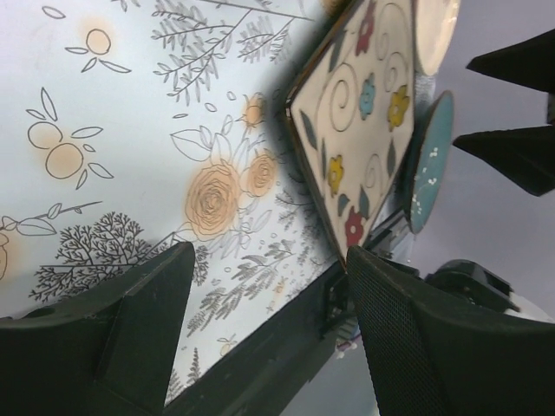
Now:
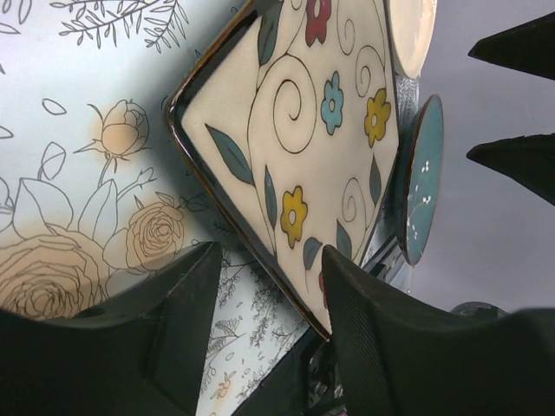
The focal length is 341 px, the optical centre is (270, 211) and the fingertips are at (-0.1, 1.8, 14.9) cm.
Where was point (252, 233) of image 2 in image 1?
[314, 181]
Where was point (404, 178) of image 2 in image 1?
[414, 160]
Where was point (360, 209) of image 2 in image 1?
[378, 179]
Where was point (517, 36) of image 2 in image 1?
[503, 55]
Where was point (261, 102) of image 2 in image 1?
[325, 96]
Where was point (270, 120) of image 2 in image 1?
[328, 108]
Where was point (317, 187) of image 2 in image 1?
[351, 157]
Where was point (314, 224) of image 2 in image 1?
[346, 184]
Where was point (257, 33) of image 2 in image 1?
[331, 53]
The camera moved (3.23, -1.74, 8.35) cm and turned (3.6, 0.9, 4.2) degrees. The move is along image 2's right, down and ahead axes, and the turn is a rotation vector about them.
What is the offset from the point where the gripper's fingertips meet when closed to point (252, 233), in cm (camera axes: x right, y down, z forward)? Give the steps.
Match in image 1: (314, 181)
Lens distortion: small
Corrected for the turn = (314, 181) rotated by (-3.6, -0.9, -4.2) degrees = (307, 200)
Parallax in x = 307 - 252 = 55 px
Pixels from centre = 307 - 270 = 37 px
Depth = (focal length × move right - pixels from centre × move ahead) / parallax = (341 × 3.23 - 37 × 8.35) / 55 = (1101.43 - 308.95) / 55 = 792.48 / 55 = 14.4 cm
Right of the camera = (x - centre x) × depth / focal length = (252 - 270) × 14.4 / 341 = -0.8 cm
Down from the camera = (y - centre y) × depth / focal length = (233 - 211) × 14.4 / 341 = 0.9 cm
Offset = (right, down, depth) - fingertips = (-0.8, 0.9, 14.4) - (-0.1, 1.8, 14.9) = (-0.7, -0.9, -0.5) cm
Between the fingers? yes
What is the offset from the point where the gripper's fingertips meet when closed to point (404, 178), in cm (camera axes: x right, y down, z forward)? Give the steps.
Match in image 1: (414, 160)
Lens distortion: small
Corrected for the turn = (414, 160) rotated by (-3.6, -0.9, -4.2) degrees = (403, 172)
Parallax in y = 172 - 178 = -6 px, too small to triangulate
Depth ≈ 35.4 cm
Right of the camera = (x - centre x) × depth / focal length = (404 - 270) × 35.4 / 341 = 13.9 cm
Down from the camera = (y - centre y) × depth / focal length = (178 - 211) × 35.4 / 341 = -3.4 cm
Offset = (right, down, depth) - fingertips = (13.9, -3.4, 35.4) - (-0.1, 1.8, 14.9) = (14.0, -5.2, 20.5) cm
Between the fingers? no
